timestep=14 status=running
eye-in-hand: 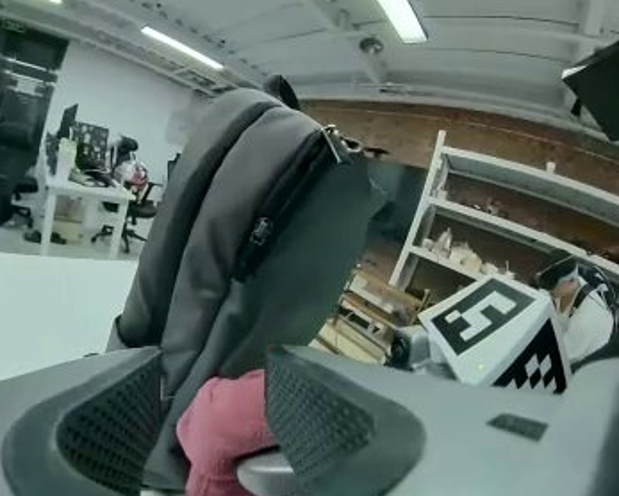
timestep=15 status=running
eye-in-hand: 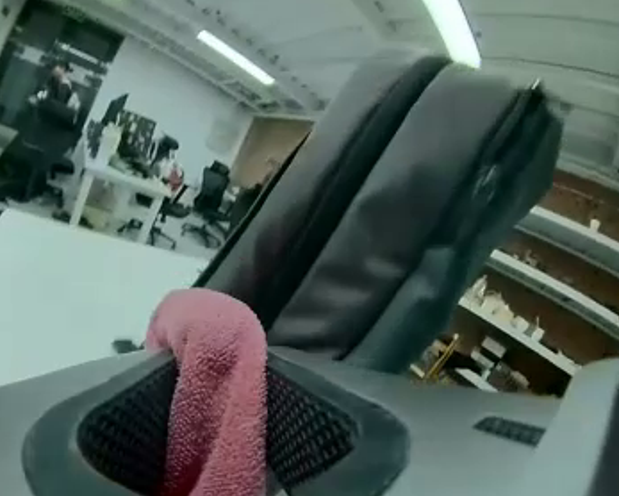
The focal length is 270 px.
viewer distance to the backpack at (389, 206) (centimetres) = 13.5
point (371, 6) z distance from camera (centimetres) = 185.1
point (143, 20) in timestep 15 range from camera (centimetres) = 253.4
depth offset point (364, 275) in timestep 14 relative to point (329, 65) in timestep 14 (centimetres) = -87.1
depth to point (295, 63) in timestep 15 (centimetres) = 341.7
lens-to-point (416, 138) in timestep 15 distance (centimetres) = 13.2
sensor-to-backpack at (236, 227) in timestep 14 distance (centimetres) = 15.4
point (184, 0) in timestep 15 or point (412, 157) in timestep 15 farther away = point (184, 0) in timestep 15
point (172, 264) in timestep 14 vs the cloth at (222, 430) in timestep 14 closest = cloth at (222, 430) in timestep 14
